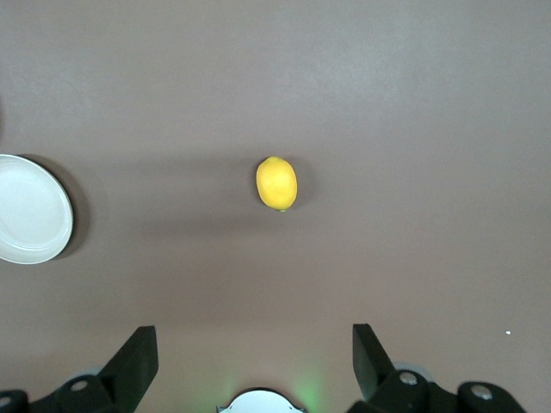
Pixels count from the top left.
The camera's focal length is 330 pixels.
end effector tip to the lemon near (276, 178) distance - 0.36 m
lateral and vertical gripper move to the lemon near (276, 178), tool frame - 0.01 m to the right / 0.06 m up
